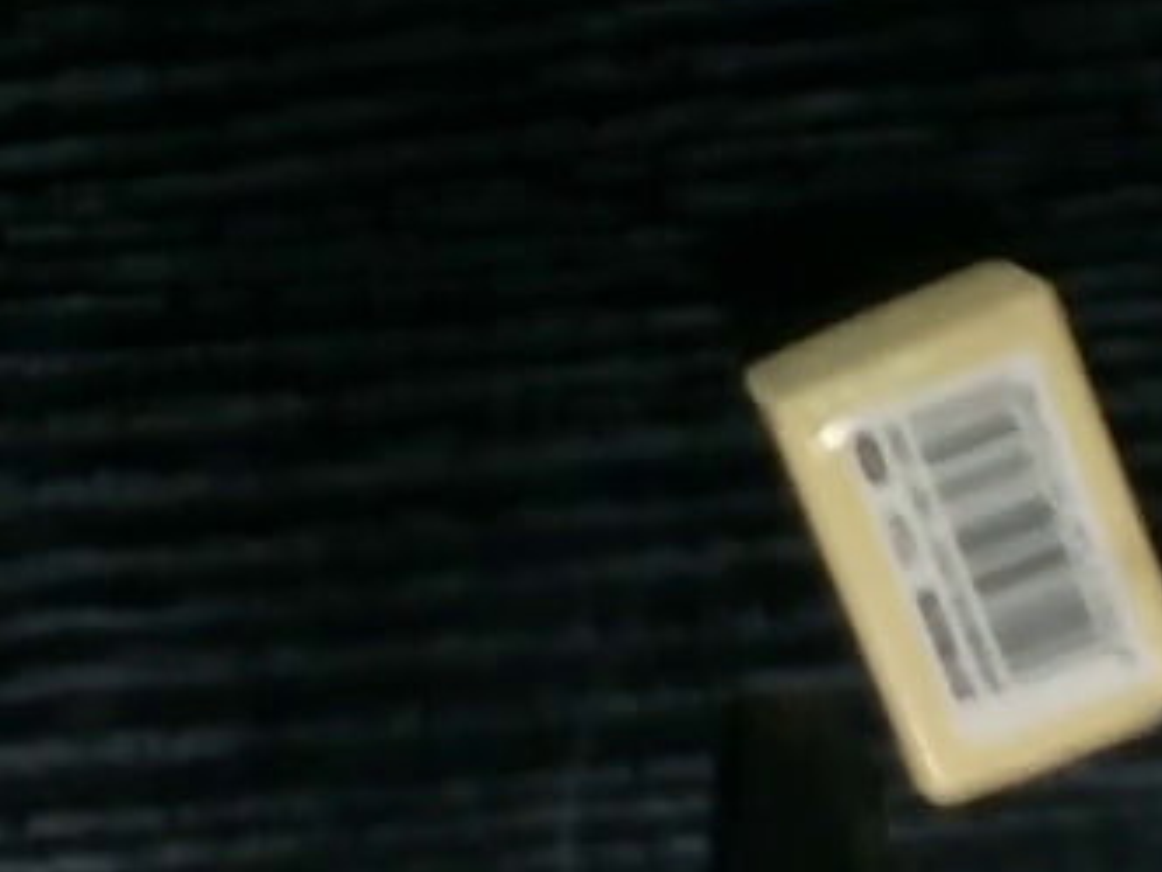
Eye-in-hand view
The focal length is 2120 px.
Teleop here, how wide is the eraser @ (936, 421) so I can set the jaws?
2.3 cm
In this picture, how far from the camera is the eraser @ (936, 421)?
15.7 cm
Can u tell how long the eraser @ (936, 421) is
3.7 cm
